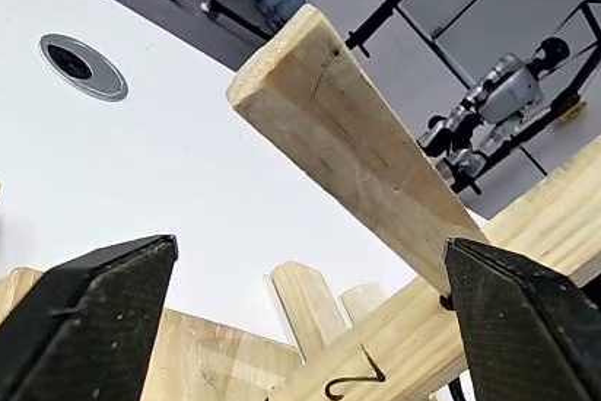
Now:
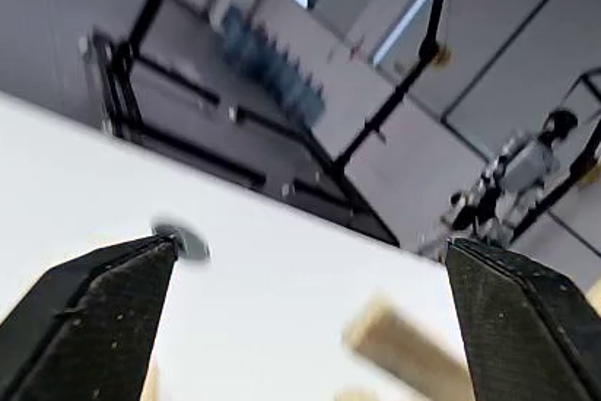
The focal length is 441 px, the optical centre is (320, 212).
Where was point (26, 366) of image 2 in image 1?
on the gripper
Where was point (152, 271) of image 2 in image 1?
on the gripper
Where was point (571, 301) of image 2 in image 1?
on the gripper
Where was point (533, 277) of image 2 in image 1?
on the gripper
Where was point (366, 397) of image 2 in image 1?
[309, 273]
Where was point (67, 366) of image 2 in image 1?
on the gripper
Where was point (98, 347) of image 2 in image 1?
on the gripper
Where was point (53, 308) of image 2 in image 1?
on the gripper
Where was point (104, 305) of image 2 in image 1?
on the gripper
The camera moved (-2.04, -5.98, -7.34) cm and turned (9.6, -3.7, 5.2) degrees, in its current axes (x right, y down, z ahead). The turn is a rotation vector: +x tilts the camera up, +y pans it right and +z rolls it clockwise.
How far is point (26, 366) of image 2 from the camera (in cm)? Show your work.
Match in image 1: it moves with the camera, so can't triangulate
Depth by eye ≈ 5.3 cm
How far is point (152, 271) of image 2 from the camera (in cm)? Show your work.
Match in image 1: it moves with the camera, so can't triangulate
Depth by eye ≈ 9.0 cm
